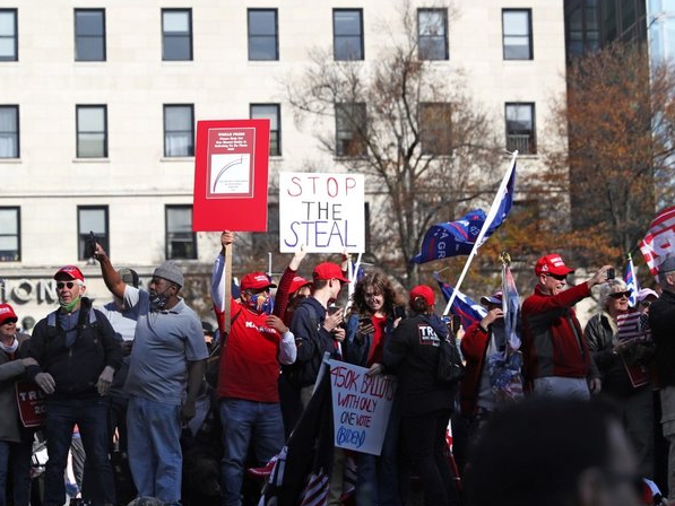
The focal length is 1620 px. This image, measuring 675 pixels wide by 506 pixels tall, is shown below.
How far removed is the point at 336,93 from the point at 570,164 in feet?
25.9

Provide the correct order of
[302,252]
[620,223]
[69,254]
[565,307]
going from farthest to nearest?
[69,254]
[620,223]
[302,252]
[565,307]

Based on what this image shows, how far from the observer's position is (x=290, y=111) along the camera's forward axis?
50.7 metres

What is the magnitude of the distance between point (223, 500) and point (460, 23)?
40996mm

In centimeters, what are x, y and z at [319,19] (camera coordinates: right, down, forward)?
(-57, -741, 5164)

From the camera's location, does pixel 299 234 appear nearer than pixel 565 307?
No

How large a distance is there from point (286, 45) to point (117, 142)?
20.2 ft

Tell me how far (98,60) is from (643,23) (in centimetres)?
1698

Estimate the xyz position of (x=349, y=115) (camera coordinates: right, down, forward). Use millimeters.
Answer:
(347, -3831, 45315)

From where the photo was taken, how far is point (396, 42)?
1974 inches

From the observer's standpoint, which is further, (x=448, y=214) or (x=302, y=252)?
(x=448, y=214)

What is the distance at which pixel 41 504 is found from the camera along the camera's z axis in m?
13.7

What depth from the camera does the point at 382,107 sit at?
44067mm

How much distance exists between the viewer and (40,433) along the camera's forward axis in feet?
47.0

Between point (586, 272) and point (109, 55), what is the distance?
56.9 feet

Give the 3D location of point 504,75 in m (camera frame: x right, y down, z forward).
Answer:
(5.29, -5.63, 51.36)

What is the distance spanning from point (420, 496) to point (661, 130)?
30506 millimetres

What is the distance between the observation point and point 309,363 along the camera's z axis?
12.2 meters

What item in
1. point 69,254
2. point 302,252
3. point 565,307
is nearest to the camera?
point 565,307

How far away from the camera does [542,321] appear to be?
38.0 ft

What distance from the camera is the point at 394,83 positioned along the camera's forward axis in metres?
44.2

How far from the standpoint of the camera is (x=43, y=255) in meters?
50.4
